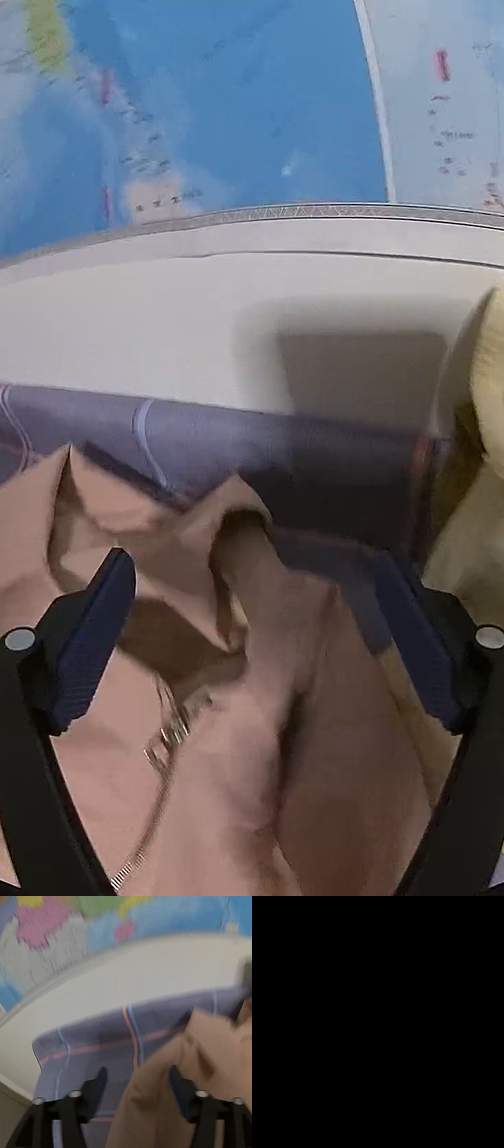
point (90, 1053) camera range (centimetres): 21
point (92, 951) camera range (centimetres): 17
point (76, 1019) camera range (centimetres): 26
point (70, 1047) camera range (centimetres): 24
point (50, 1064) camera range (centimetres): 23
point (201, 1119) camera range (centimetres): 4
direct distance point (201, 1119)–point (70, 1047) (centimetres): 25
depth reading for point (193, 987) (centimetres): 20
